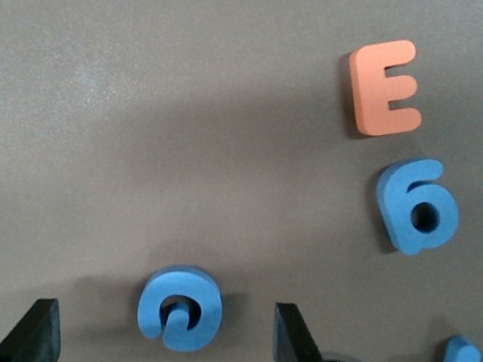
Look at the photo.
the blue curled letter at (179, 283) vertical offset from gripper line, gripper frame (metres; use signs: + is up): 0.02
the orange letter at (373, 90) offset above or below gripper aim (wrist camera) (metres; use signs: + is up): 0.09
the orange letter at (373, 90) horizontal offset from tool tip (metres; count left as positive): -0.07
